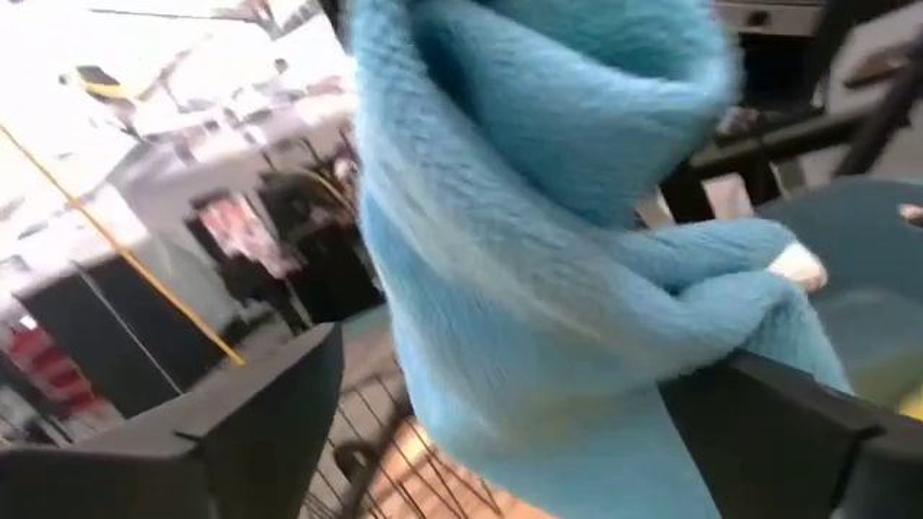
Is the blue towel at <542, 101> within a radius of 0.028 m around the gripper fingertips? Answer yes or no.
no
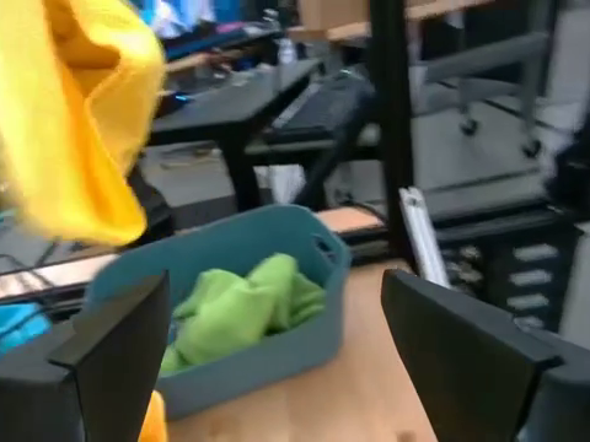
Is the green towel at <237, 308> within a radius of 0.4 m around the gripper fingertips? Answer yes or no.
yes
